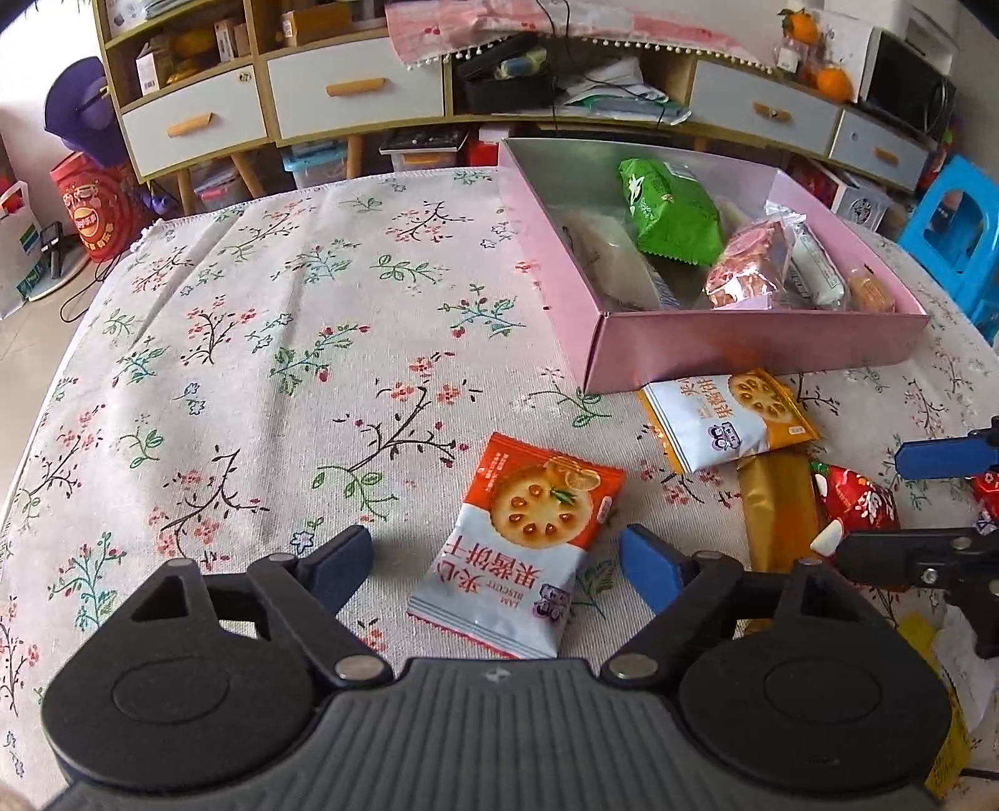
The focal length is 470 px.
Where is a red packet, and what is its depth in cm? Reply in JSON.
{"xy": [497, 587], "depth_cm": 14.0}
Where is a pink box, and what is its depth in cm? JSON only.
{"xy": [615, 350], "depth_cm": 17.7}
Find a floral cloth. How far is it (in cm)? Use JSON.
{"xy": [293, 367], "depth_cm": 20.5}
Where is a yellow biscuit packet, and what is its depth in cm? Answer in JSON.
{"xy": [719, 418], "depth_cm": 17.3}
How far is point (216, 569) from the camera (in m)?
0.146
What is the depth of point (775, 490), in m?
0.157
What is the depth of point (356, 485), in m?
0.171
